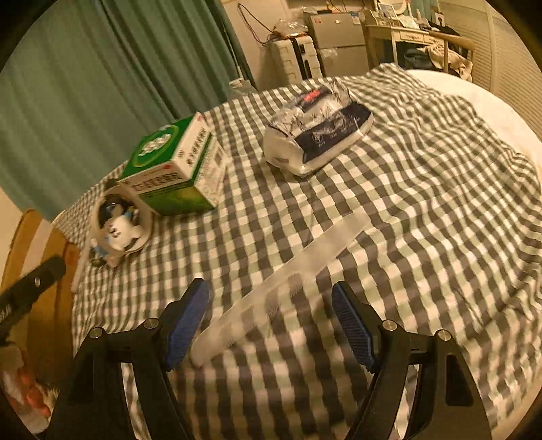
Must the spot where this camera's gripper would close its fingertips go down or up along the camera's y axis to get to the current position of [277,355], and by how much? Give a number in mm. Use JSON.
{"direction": "down", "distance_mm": 48}

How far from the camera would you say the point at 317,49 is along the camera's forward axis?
1021 millimetres

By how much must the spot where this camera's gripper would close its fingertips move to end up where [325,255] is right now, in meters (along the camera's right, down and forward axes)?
(0.036, -0.017, 0.010)

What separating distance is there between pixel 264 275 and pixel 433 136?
0.242 metres

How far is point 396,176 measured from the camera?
15.7 centimetres

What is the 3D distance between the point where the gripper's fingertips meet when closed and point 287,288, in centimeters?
1.2

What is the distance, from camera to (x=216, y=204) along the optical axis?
0.209 metres

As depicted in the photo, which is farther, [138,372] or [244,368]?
[244,368]

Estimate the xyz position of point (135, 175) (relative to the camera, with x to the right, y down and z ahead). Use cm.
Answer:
(-12.9, -4.9, 16.5)

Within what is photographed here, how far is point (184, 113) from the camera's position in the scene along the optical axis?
5.379ft

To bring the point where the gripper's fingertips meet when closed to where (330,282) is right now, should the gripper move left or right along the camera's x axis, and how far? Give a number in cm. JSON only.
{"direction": "right", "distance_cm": 3.7}

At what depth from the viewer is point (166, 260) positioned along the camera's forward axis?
0.192m

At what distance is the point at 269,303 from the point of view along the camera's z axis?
0.432 feet

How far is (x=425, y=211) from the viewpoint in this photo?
0.135 meters

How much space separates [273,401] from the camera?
0.101 m

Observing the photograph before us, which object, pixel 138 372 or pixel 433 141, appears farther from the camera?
pixel 433 141

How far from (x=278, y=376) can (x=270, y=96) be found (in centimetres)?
38.0

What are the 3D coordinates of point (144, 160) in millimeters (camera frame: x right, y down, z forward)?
(-122, -64, 168)

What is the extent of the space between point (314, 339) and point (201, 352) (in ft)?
0.277

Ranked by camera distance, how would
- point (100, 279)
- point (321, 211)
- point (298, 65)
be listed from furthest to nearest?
1. point (298, 65)
2. point (100, 279)
3. point (321, 211)

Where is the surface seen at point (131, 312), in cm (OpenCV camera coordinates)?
(-14.7, 9.1, 17.2)

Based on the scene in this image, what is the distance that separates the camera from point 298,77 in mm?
1174

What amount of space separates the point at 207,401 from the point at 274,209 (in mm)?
168

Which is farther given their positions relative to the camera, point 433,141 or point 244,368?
point 433,141

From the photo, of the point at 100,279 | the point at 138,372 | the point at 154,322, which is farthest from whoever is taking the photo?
the point at 100,279

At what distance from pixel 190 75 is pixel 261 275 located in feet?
6.441

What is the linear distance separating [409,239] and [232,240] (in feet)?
0.473
